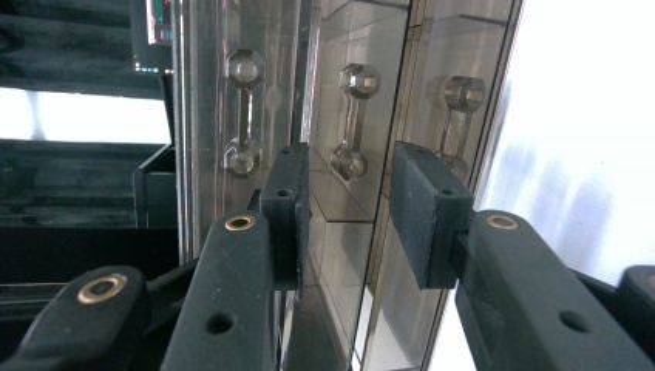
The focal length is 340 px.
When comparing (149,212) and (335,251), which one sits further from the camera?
(149,212)

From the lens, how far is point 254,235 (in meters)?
0.070

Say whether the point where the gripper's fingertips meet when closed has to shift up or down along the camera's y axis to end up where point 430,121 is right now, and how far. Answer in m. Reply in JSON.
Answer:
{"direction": "up", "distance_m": 0.023}

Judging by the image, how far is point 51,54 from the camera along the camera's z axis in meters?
1.581

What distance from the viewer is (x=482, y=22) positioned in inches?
4.23

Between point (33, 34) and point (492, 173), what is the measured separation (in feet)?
7.037

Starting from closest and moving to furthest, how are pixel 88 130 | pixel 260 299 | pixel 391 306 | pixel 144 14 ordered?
pixel 260 299 < pixel 391 306 < pixel 144 14 < pixel 88 130

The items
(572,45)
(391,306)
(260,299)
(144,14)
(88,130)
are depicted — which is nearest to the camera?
(260,299)

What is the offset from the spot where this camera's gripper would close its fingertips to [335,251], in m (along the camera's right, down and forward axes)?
(-0.007, 0.020, 0.001)

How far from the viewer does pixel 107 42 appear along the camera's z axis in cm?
161.6

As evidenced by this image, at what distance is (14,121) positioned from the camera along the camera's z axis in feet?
5.205

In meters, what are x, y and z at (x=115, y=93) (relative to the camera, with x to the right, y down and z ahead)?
(-1.057, -0.459, 1.655)

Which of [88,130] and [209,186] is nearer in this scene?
[209,186]

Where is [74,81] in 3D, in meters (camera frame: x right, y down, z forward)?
(-1.227, -0.508, 1.614)

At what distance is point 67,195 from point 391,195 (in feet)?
6.795

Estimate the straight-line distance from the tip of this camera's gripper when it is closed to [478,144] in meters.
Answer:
0.047

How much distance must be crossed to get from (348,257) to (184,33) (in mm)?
84

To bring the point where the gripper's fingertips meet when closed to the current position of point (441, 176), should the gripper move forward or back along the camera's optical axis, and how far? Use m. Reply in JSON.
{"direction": "back", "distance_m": 0.029}

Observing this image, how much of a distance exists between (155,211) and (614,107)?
4.563 feet

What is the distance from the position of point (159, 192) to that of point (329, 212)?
1305 millimetres

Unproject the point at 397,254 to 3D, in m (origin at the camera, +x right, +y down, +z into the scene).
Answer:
(0.025, 0.025, 0.120)

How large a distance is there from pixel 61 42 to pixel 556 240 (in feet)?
6.937

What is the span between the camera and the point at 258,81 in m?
0.097

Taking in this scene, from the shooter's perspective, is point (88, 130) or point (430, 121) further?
point (88, 130)

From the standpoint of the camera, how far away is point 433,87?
0.359ft

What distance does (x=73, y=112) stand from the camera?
1631 mm

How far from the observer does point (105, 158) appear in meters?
1.693
